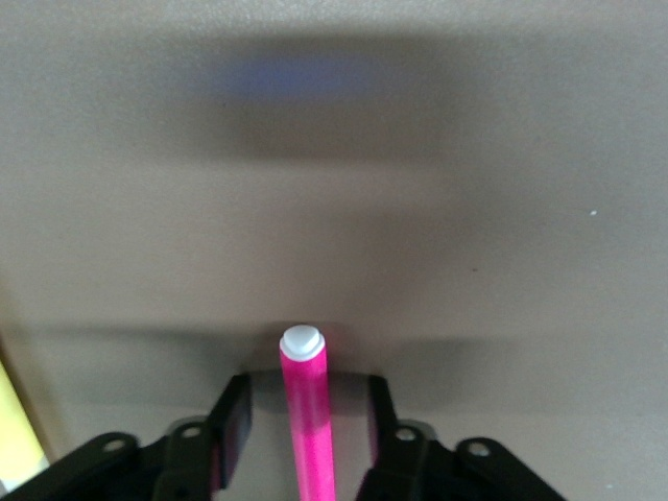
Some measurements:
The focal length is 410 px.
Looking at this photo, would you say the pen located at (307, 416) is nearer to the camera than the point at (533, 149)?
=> no
